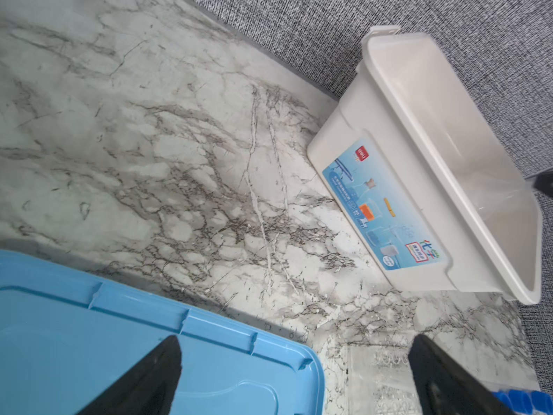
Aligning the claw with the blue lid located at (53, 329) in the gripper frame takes 7.3 inches to the left and 2.6 inches down.
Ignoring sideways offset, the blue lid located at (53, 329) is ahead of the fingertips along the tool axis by 2.6 inches.
